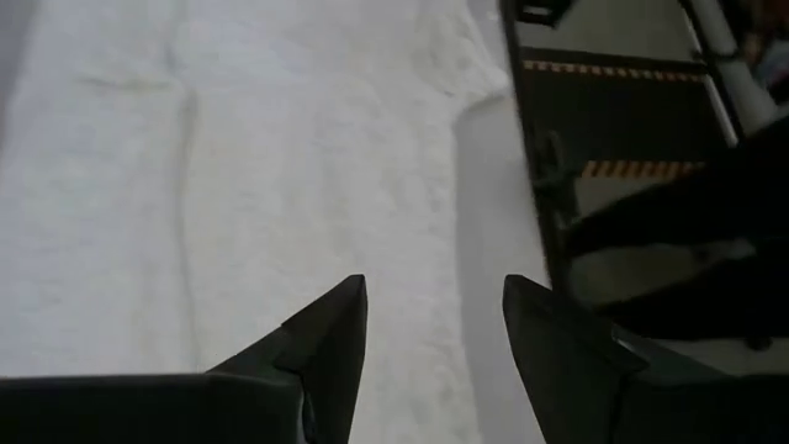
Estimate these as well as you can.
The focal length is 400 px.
- right shift needed to reach the white cloth at pixel (308, 93)?
(1) Yes
(2) No
- 2
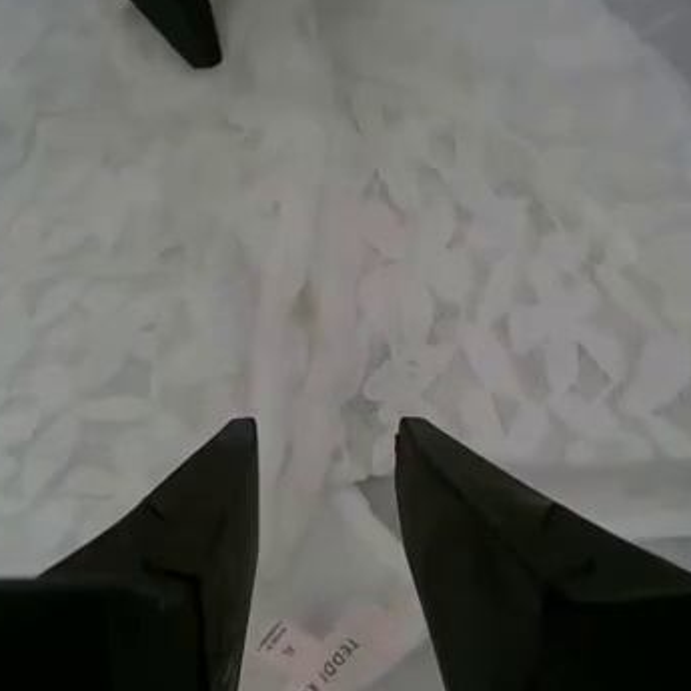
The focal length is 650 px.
- right shift needed to reach the soft white lacy-textured garment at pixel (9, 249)?
(1) Yes
(2) No
- 2
